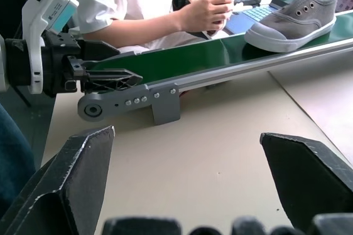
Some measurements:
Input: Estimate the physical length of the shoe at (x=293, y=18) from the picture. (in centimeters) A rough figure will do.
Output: 13 centimeters
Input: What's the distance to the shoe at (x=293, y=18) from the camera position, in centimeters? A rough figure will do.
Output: 33 centimeters
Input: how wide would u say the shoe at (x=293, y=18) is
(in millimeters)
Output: 58 millimeters
